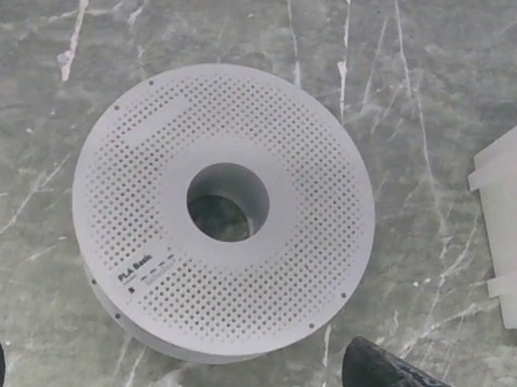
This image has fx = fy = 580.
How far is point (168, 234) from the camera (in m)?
0.366
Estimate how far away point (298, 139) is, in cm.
39.4
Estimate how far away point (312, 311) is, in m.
0.368
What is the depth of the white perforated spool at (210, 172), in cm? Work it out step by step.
Physical span ≈ 19.7 cm
Edge pixels: (176, 70), (270, 351)
Apparent span = sqrt((270 - 176)^2 + (351 - 70)^2) = 296 px
Depth = focal length * physical span / apparent span = 580 * 19.7 / 296 = 38.6 cm
